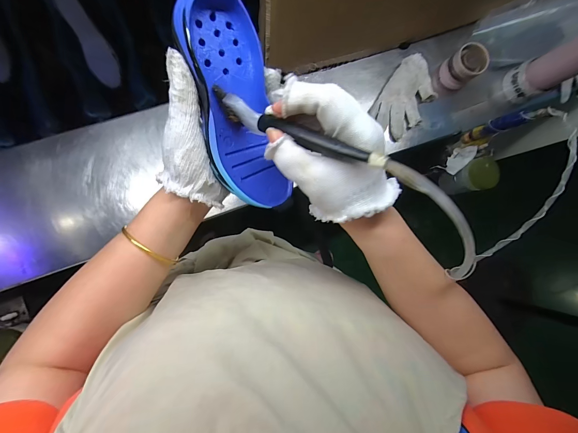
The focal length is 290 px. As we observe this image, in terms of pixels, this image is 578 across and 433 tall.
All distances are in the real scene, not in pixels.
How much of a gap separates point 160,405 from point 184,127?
203 mm

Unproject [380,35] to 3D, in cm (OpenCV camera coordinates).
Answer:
(19.0, -37.7, 61.0)

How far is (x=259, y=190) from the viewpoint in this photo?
303mm

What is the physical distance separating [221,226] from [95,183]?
0.241 m

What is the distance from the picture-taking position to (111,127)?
1.809 ft

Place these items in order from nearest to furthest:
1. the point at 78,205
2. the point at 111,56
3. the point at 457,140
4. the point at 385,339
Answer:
the point at 385,339
the point at 78,205
the point at 111,56
the point at 457,140

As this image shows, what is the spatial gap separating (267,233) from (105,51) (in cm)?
51.2

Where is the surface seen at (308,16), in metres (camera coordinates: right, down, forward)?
(0.041, -0.416, 0.611)

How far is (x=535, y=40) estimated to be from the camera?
0.621 meters

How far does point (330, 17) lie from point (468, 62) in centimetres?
29.6

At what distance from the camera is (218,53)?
26.1 centimetres

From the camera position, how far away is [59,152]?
1.777 feet

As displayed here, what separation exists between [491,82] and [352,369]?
77.9 centimetres

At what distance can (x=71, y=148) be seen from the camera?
0.545m

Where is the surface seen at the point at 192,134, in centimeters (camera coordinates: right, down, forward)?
(-8.5, -7.2, 25.6)

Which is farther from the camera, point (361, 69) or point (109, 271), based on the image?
point (361, 69)

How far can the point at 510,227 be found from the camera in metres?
0.466

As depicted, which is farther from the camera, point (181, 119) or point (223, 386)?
point (181, 119)

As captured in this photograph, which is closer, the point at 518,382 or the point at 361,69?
the point at 518,382

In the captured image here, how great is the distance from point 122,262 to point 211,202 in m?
0.096

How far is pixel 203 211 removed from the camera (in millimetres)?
305

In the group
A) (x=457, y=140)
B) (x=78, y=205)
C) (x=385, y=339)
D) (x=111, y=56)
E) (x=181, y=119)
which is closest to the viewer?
(x=385, y=339)

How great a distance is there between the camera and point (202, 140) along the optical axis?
0.265 metres
